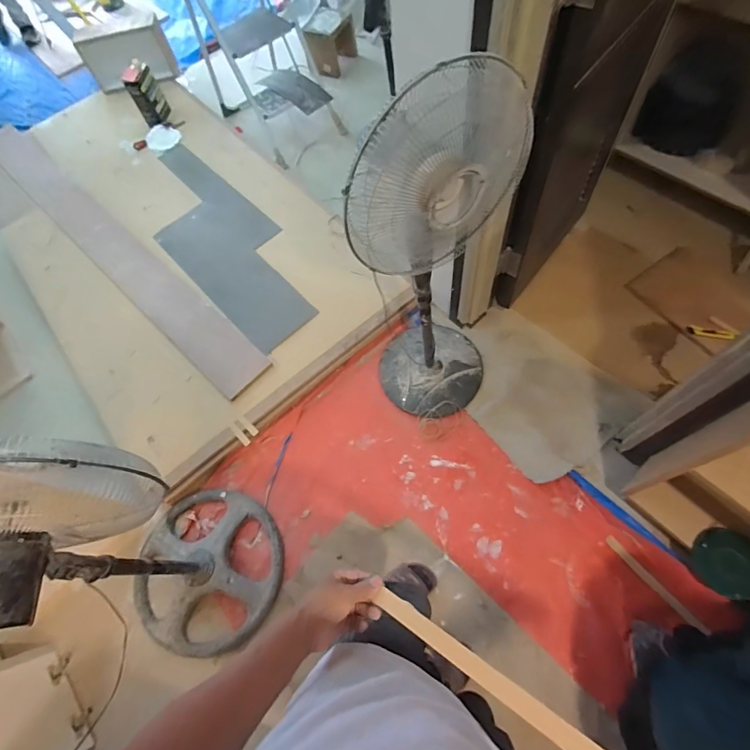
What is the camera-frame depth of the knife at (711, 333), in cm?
148.7
